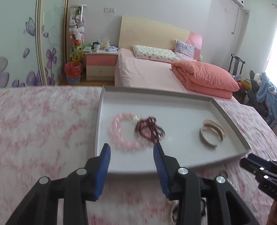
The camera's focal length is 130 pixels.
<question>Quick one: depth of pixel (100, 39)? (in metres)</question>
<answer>About 1.79 metres.</answer>
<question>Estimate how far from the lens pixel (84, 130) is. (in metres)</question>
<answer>Somewhere near 0.22 metres.</answer>
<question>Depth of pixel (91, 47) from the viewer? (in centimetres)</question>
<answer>It's about 169 centimetres away.</answer>
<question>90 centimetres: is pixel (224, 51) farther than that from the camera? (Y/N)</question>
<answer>Y.</answer>
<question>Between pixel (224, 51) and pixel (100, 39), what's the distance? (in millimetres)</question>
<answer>It comes to 2590 millimetres.</answer>
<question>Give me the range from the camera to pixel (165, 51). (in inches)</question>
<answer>Maybe 72 inches.</answer>
